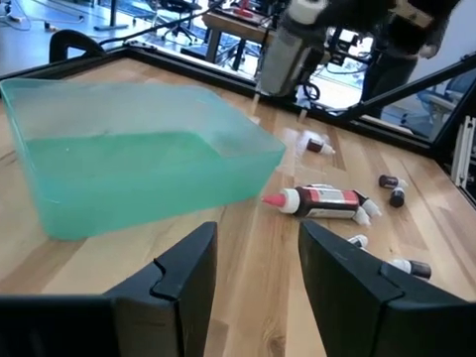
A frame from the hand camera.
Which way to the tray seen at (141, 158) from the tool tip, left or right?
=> left
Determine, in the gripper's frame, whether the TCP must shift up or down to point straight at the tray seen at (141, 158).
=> down
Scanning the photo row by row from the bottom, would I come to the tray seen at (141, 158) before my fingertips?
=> no
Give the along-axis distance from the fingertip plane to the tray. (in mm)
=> 286
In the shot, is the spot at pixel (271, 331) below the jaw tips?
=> yes
